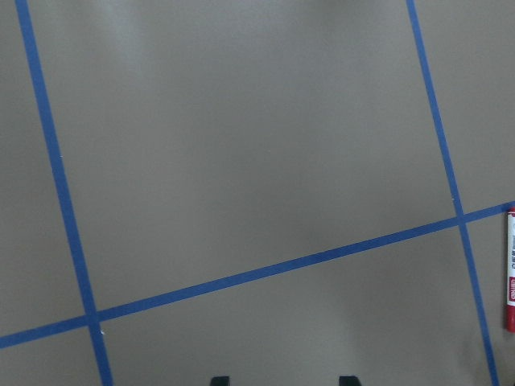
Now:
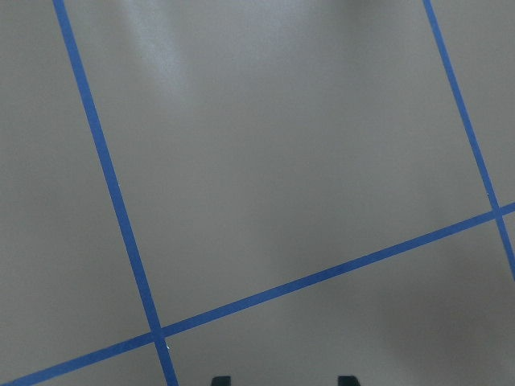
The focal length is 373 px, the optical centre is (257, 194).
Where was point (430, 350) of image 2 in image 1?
[379, 354]
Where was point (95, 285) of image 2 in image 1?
[28, 261]
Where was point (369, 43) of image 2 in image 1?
[345, 31]
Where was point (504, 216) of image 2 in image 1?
[467, 224]
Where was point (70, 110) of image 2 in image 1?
[16, 72]
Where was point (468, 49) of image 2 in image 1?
[447, 48]
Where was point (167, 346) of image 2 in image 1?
[102, 331]
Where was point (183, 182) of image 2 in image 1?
[133, 159]
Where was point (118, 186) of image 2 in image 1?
[62, 157]
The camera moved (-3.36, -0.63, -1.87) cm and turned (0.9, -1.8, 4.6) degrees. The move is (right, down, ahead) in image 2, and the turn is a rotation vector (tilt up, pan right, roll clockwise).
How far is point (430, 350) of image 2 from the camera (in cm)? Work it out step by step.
Same point in image 1: (379, 354)
Lens distortion: small
With the camera's turn undone = (379, 354) rotated by (-0.9, 1.8, -4.6) degrees = (406, 352)
Disparity in x = 406 - 430 = -24 px
Pixels from centre = 406 - 257 = 149 px
Depth = (focal length · move right - pixels from centre · move ahead) / disparity = (373 · (-3.36) - 149 · (-1.87)) / (-24) = (-1253.28 - (-278.63)) / (-24) = -974.65 / (-24) = 40.6 cm
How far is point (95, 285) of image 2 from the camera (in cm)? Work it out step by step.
Same point in image 1: (28, 261)
Lens distortion: small
With the camera's turn undone = (28, 261) rotated by (-0.9, 1.8, -4.6) degrees = (49, 283)
Disparity in x = 49 - 95 = -46 px
Pixels from centre = 49 - 257 = -208 px
Depth = (focal length · move right - pixels from centre · move ahead) / disparity = (373 · (-3.36) - (-208) · (-1.87)) / (-46) = (-1253.28 - 388.96) / (-46) = -1642.24 / (-46) = 35.7 cm
